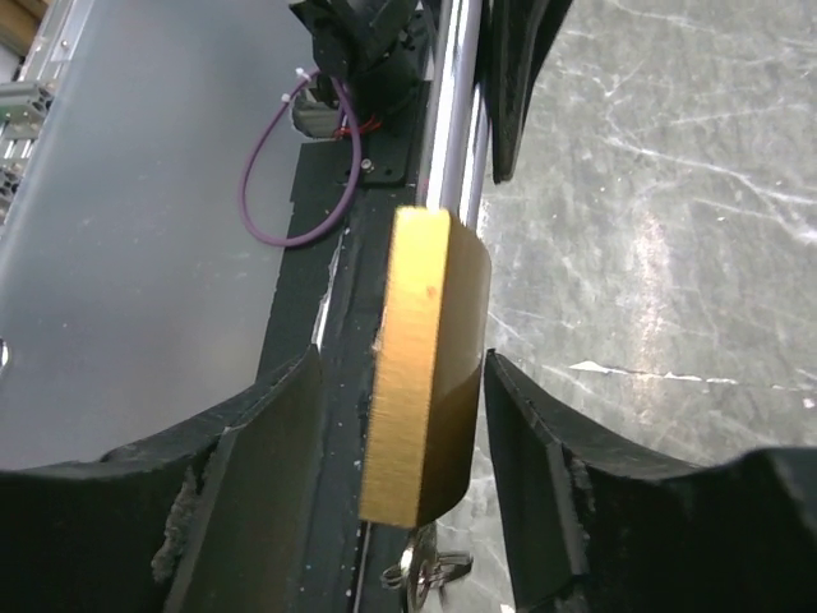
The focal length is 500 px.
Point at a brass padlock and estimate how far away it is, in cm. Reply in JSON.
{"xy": [435, 312], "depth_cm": 7.0}
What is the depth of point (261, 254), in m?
0.474
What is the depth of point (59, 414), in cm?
48.0
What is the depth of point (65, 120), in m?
0.615
